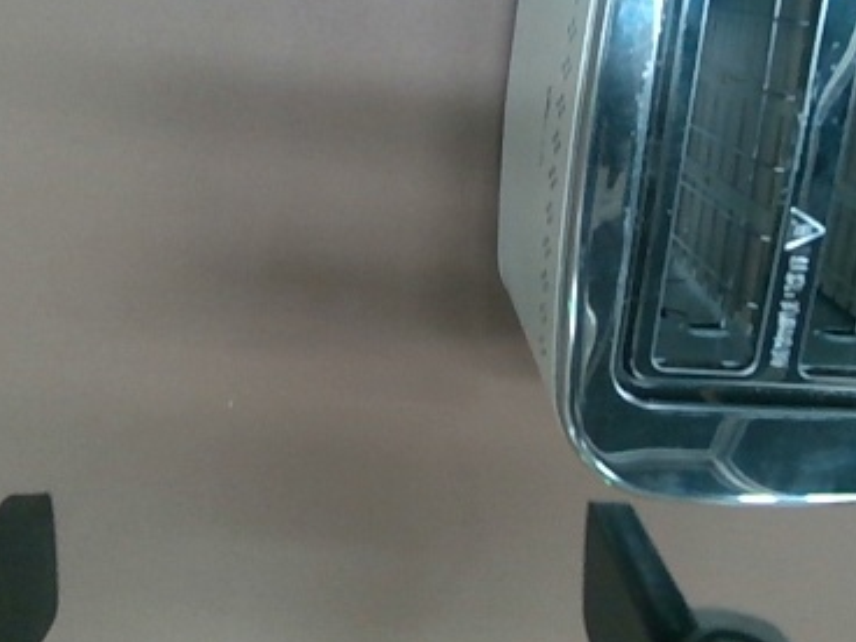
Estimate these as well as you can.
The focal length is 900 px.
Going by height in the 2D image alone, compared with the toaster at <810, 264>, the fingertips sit lower.
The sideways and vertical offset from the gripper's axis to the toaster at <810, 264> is 6.0 inches to the right and 0.8 inches up.
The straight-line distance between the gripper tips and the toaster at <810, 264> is 8.2 inches.
